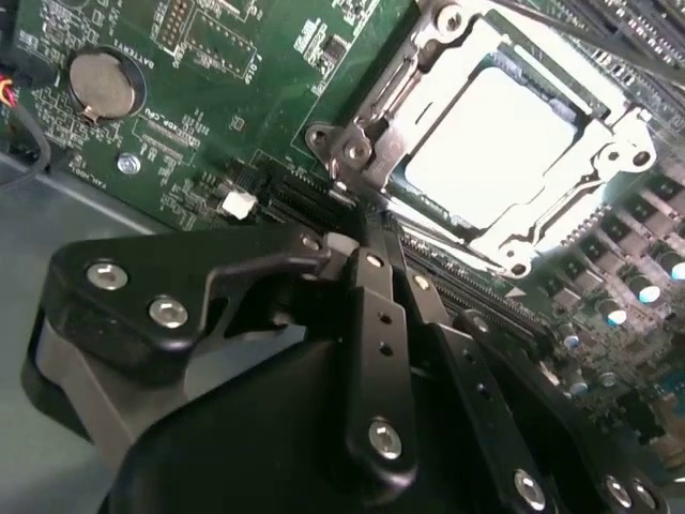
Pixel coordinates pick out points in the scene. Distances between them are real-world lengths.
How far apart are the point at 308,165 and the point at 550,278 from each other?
0.107 m

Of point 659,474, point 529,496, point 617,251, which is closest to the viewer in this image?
point 529,496

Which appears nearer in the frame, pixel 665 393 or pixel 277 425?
pixel 277 425

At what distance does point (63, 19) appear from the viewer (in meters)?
0.128

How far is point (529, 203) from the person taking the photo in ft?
0.484

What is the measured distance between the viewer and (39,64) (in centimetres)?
13.2

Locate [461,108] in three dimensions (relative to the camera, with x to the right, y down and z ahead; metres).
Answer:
(0.037, -0.045, 0.130)

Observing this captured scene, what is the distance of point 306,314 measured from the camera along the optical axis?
0.370ft

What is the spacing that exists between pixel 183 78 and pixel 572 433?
0.144 m

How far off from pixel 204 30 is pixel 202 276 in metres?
0.087

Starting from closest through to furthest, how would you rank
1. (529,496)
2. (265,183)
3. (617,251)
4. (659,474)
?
(529,496)
(265,183)
(617,251)
(659,474)

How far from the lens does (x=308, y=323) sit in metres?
0.114

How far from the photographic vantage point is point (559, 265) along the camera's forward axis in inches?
6.62

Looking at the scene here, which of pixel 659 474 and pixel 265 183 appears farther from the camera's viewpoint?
pixel 659 474

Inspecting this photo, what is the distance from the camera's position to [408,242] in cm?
16.5

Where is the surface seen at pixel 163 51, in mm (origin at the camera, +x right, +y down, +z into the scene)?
(-55, -64, 132)

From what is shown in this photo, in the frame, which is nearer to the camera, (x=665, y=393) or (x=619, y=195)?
(x=619, y=195)

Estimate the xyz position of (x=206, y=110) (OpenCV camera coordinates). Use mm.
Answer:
(-45, -48, 141)

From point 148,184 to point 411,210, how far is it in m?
0.098

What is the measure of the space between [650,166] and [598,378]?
0.354ft

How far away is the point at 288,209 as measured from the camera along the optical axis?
15.5cm

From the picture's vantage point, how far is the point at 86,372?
6.6cm
